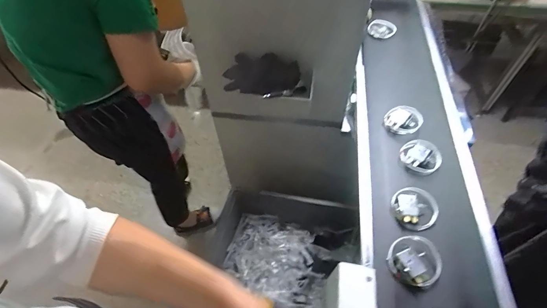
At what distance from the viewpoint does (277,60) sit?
2.202 ft

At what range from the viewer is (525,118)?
1776 mm

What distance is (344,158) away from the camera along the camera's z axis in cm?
86.5

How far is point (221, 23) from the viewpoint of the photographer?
0.651 meters

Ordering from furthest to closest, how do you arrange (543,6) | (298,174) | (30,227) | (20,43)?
(543,6)
(298,174)
(20,43)
(30,227)

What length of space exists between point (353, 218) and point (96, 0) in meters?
0.830

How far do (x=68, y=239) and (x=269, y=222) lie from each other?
735 millimetres

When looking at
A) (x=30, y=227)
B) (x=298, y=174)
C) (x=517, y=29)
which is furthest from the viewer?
(x=517, y=29)

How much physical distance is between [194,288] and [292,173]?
640 millimetres

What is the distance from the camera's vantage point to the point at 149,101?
0.810m

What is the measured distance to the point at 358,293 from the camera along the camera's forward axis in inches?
20.93

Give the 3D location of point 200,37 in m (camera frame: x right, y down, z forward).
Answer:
(-0.169, -0.270, 0.707)

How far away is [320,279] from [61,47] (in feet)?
2.823

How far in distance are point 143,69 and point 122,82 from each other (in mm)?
58

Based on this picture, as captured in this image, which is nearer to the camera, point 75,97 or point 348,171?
point 75,97

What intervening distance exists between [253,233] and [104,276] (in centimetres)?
65.3

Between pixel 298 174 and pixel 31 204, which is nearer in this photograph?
pixel 31 204

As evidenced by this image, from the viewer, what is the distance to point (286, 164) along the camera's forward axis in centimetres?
93.3

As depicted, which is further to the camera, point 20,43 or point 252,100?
point 252,100

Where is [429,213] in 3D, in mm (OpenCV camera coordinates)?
(308, 117, 600)

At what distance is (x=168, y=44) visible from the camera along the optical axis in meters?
1.176

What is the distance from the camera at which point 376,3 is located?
43.02 inches

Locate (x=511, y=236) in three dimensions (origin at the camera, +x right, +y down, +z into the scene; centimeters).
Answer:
(47.9, 16.6, 61.2)
